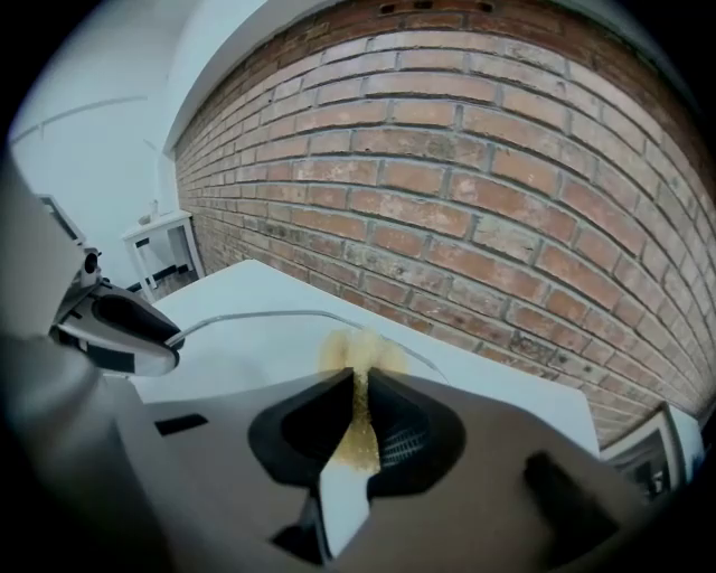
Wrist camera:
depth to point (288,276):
0.347 m
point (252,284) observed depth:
0.308 m
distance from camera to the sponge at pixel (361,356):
0.114 m
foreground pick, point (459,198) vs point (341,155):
point (459,198)
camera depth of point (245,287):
0.300 m
